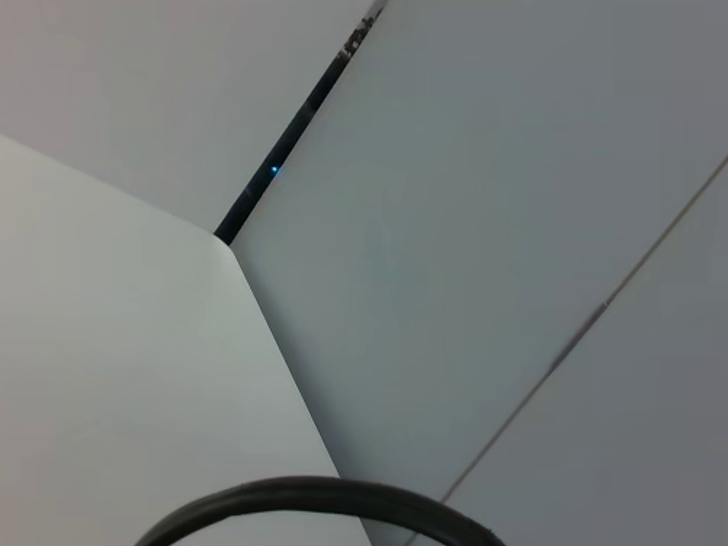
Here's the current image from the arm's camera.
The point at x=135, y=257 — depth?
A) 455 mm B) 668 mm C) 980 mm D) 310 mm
B)
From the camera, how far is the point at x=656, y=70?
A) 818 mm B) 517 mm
B)
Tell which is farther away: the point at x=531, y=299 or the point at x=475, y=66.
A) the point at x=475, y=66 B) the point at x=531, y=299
A)
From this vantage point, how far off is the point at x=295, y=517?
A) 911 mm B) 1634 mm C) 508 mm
C)
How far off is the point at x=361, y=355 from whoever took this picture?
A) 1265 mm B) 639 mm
B)
